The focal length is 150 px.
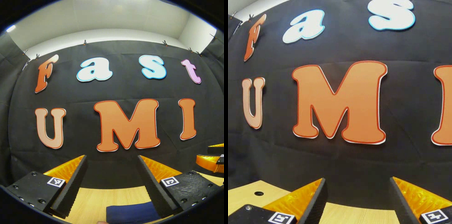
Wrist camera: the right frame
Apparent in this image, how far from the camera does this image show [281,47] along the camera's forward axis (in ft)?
1.960

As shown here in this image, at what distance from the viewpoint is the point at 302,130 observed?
569 millimetres

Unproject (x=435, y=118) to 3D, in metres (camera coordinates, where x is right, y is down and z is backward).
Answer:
(0.302, 0.021, -0.393)

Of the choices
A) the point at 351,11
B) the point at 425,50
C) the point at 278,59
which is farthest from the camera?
the point at 278,59

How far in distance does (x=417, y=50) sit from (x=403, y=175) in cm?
50.1

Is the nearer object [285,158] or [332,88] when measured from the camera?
[332,88]

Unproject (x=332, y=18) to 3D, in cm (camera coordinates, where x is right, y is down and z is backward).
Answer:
(-4.1, -45.2, -50.3)

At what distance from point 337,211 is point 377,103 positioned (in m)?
0.558

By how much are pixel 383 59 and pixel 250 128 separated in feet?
2.508

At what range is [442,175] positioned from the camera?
38.8 centimetres

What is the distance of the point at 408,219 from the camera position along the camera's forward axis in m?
0.065

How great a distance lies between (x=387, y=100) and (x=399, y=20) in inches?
14.12

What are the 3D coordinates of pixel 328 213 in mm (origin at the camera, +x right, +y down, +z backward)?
(-65, 503, -496)

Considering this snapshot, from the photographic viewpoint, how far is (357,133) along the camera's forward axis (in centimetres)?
48.8

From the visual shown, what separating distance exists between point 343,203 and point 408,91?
0.597 metres

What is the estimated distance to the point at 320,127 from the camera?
21.25 inches

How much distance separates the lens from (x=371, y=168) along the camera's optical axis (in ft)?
1.583

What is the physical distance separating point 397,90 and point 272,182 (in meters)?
0.851

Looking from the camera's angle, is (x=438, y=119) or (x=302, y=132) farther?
(x=302, y=132)

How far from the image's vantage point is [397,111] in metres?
0.438

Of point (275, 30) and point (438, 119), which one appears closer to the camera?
point (438, 119)

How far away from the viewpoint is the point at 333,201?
0.565 meters

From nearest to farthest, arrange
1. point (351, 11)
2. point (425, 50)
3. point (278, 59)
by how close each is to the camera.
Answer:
point (425, 50), point (351, 11), point (278, 59)
